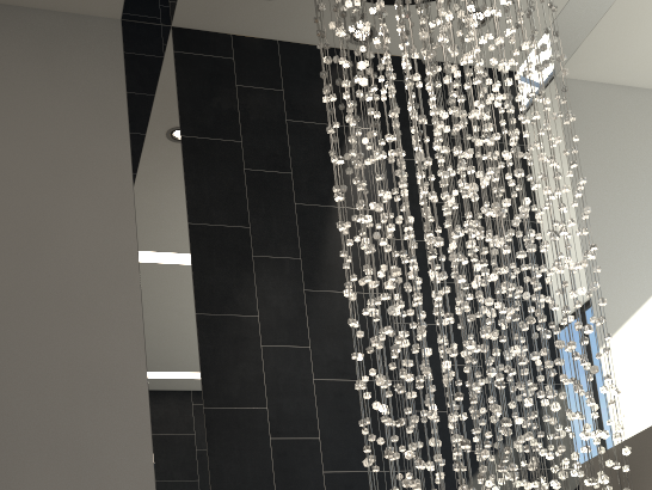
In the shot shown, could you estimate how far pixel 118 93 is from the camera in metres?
6.50

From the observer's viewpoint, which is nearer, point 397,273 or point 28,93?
point 397,273

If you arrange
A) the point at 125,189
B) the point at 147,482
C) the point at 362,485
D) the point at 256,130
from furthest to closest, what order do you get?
the point at 256,130
the point at 125,189
the point at 362,485
the point at 147,482

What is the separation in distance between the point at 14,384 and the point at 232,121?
2.13 metres

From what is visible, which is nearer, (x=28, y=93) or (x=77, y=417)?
(x=77, y=417)

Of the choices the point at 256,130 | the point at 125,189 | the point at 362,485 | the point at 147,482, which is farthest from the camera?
the point at 256,130

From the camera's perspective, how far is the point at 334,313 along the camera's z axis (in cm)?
627

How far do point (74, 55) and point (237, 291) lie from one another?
1.64 metres

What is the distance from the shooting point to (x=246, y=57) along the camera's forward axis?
691cm

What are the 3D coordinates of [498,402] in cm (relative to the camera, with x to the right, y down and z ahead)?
(106, 93, 633)

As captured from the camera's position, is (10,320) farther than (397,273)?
Yes

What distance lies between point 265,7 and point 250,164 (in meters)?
0.92

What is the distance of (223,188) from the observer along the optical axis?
6430mm

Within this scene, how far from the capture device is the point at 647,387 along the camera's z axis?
6.73 meters

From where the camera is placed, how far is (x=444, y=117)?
595 cm

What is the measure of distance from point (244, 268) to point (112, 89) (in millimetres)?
1278

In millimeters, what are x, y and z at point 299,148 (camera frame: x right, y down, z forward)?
(-161, -553, 6721)

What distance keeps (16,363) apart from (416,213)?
8.71 feet

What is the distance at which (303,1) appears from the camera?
6.77 meters

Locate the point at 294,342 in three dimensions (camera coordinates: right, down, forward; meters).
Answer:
(-0.19, 0.55, 6.10)

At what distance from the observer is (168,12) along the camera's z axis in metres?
6.74

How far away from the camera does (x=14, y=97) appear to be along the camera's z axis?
20.6ft

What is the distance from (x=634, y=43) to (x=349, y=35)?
2.12 m
